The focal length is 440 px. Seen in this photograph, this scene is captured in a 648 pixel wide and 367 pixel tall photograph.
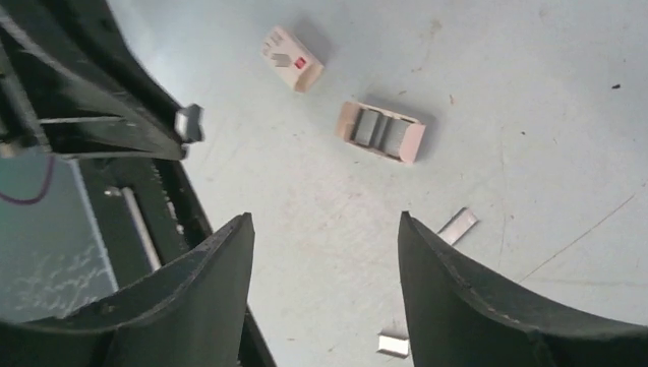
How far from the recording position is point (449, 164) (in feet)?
0.986

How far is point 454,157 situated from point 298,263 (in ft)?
0.502

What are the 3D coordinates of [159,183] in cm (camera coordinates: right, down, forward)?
(-17.5, 0.0, 46.7)

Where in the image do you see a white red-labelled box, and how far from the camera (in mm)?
(291,58), 358 mm

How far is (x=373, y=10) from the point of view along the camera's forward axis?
341 millimetres

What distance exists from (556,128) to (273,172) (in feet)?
0.734

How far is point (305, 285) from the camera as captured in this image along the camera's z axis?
358 mm

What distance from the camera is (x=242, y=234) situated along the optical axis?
12.9 centimetres

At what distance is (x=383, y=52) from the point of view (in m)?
0.334

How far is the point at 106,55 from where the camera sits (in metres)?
0.239

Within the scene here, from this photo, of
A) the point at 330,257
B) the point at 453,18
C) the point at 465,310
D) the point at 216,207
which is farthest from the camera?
the point at 216,207

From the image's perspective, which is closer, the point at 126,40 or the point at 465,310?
the point at 465,310

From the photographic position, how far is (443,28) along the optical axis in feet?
1.015

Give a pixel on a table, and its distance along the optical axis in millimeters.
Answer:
(342, 277), 341 millimeters

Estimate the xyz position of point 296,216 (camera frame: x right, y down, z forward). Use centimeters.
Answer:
(-2.3, 2.7, 36.8)

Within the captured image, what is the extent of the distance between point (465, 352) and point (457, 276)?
1.8cm

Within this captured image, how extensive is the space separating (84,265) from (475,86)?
0.482 m

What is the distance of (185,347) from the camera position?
0.079 meters

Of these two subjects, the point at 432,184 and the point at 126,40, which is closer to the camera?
the point at 432,184
